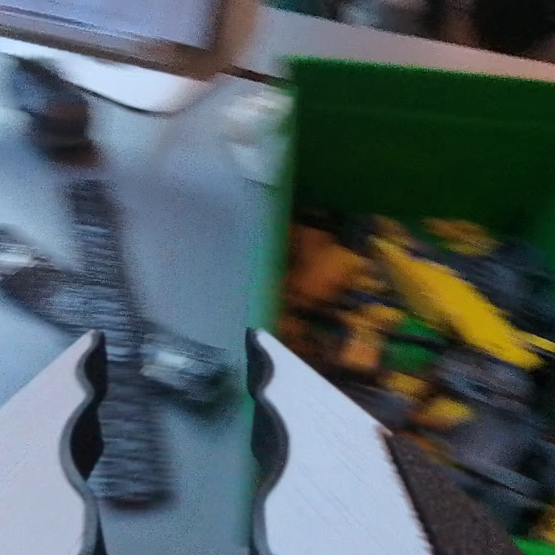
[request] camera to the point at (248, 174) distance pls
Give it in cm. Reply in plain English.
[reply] The point at (248, 174) is at a depth of 45.0 cm.
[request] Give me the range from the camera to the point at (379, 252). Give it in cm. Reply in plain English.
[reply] The distance from the camera to the point at (379, 252) is 37.1 cm.
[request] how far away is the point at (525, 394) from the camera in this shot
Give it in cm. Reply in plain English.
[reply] Seen from the camera, the point at (525, 394) lies at a depth of 27.6 cm.
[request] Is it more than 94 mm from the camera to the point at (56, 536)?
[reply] nope
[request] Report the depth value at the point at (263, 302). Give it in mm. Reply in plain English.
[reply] The depth of the point at (263, 302) is 217 mm.
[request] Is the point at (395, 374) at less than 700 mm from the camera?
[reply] yep
